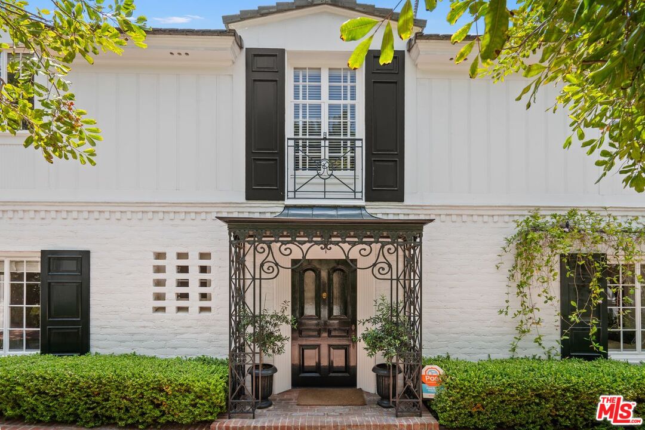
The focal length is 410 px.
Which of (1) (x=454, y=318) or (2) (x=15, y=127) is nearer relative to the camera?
(2) (x=15, y=127)

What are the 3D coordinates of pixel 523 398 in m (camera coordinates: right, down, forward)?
(2.66, 2.42, 5.39)

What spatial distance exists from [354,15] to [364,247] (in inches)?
149

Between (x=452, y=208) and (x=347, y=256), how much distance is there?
89.4 inches

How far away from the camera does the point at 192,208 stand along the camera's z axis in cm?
655

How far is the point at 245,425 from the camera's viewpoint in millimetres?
5234

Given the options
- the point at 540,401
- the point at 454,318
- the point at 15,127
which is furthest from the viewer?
the point at 454,318

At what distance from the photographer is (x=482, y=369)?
5.74 meters

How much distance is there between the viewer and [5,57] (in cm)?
660

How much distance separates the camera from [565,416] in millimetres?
5434

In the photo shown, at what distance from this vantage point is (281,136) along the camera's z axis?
21.6ft

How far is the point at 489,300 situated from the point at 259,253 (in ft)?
12.3

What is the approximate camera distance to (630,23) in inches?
112

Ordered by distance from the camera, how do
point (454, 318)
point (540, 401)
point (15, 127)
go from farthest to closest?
point (454, 318) → point (540, 401) → point (15, 127)

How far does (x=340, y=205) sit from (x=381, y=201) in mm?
664

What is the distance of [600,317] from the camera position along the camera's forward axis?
260 inches

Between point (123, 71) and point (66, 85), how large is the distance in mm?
2433

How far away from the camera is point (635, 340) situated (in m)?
6.82

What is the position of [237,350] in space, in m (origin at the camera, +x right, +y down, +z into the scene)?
(-1.18, 1.90, 5.70)

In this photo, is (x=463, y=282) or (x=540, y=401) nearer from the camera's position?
(x=540, y=401)

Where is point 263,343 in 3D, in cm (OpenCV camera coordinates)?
(-83, 178, 566)

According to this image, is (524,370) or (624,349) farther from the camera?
(624,349)

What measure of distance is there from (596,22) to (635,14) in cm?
34
